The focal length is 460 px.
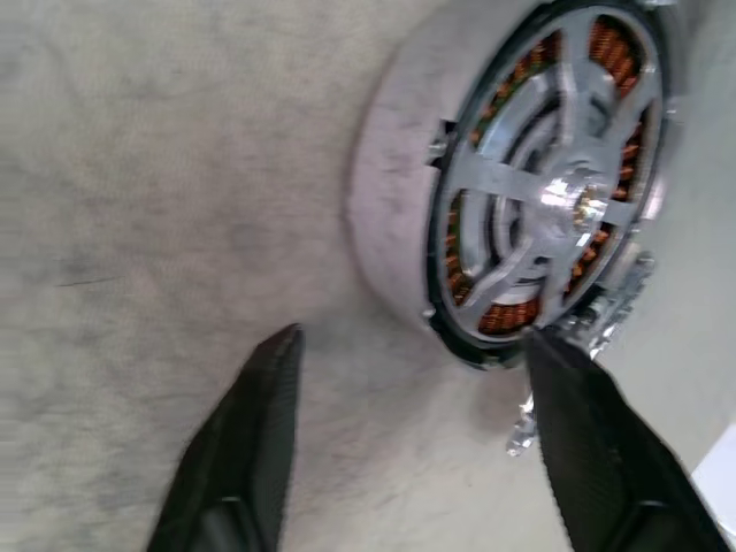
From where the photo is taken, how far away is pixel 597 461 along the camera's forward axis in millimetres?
70

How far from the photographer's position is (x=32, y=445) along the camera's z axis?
0.265 feet

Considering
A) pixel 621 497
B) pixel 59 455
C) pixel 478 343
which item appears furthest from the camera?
pixel 478 343

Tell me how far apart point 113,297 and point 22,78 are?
3.6cm

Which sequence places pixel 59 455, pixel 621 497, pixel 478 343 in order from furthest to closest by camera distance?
pixel 478 343
pixel 59 455
pixel 621 497

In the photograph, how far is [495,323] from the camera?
0.124 metres

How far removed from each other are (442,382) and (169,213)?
0.340 ft

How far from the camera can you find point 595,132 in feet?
0.378

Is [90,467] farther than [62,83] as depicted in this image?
Yes

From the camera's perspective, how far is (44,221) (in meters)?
0.071

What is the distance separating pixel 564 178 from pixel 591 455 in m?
0.067

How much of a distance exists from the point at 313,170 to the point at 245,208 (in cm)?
1.7

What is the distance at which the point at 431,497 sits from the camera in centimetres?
17.5

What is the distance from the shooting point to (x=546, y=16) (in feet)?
0.293

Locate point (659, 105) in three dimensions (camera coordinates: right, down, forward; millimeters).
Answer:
(86, -50, 130)

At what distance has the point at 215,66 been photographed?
3.08 inches

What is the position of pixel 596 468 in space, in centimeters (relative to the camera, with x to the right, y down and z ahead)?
(3.7, 3.0, 7.0)

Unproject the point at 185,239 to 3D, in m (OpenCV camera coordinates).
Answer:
(-0.033, -0.007, 0.085)

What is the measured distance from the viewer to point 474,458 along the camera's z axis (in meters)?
0.182

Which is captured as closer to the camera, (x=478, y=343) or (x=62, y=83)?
(x=62, y=83)

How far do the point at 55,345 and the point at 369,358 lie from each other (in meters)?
0.074

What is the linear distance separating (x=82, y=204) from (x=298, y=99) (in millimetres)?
43

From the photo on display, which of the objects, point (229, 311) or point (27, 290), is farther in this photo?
point (229, 311)
